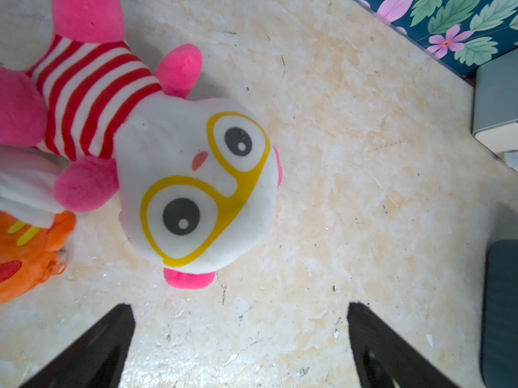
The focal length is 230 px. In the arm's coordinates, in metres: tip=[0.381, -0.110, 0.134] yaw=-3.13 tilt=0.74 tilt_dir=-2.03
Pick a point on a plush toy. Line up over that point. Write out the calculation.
Plush toy: at (188, 160)
Where the gripper would land: (204, 278)
Error right in the image ≈ -0.021 m
Error up in the image ≈ 0.069 m
Image right, in the arm's axes = (cos(yaw), sin(yaw)) = (cos(-3.13), sin(-3.13)) = (-1.000, -0.012)
Image up, in the arm's axes = (-sin(yaw), cos(yaw)) = (0.012, -1.000)
Move = error right × image right + error up × image up = -0.021 × (-1.000, -0.012) + 0.069 × (0.012, -1.000) = (0.022, -0.069) m
Goal = tip + move = (0.381, -0.110) + (0.022, -0.069) = (0.403, -0.179) m
Distance to move = √(0.022² + (-0.069)²) = 0.072 m
Lined up to begin with (within 0.02 m)? 0.072 ≥ 0.02, so no
